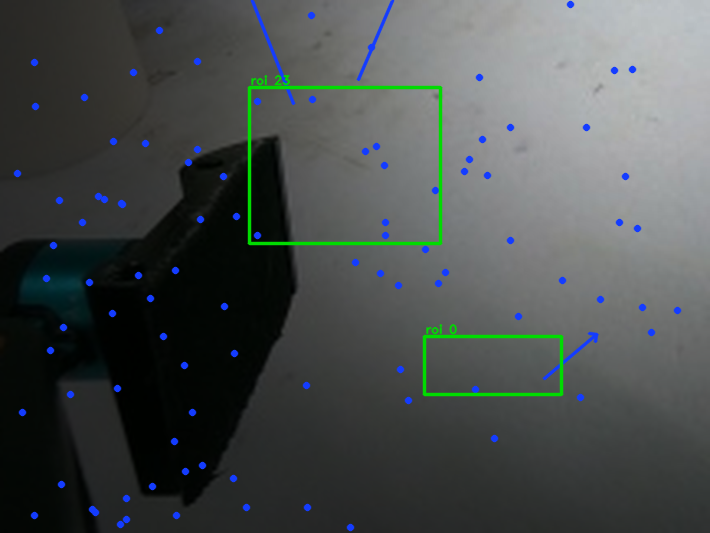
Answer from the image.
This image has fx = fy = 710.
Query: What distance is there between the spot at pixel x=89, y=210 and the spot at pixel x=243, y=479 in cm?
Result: 8.5
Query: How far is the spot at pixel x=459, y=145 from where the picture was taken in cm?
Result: 17.8
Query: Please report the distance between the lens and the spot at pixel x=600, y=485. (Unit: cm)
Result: 11.7
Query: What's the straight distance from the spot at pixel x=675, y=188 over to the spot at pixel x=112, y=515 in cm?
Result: 13.1
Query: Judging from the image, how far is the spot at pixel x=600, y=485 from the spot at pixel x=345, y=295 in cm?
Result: 6.4
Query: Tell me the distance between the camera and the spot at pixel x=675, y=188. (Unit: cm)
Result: 15.6
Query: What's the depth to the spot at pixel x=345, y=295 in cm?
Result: 15.3
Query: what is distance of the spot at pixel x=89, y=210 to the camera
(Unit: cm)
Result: 18.4
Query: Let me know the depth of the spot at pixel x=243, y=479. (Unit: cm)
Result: 13.1
